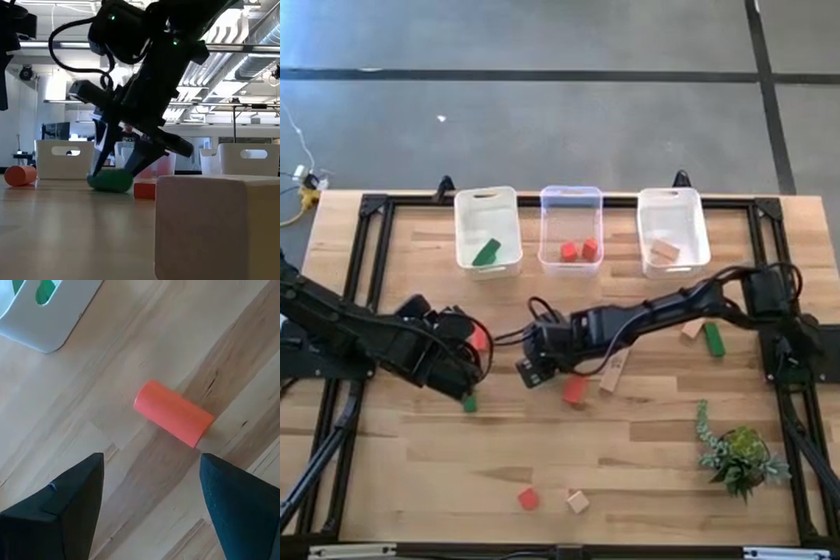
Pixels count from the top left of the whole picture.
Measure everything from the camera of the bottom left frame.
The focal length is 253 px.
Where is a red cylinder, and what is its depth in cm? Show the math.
Pixel: (174, 414)
Edge pixels: (140, 390), (204, 432)
Size in pixels = √((204 - 140)² + (432 - 390)²) = 77 px
True size ≈ 6.1 cm
Distance from the camera = focal length × true size / size in pixels = 253 × 6.1 / 77 = 20.0 cm
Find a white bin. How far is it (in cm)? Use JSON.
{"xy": [31, 315], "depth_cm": 20.8}
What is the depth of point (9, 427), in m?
0.273
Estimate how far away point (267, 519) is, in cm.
6.5
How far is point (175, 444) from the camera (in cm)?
22.0
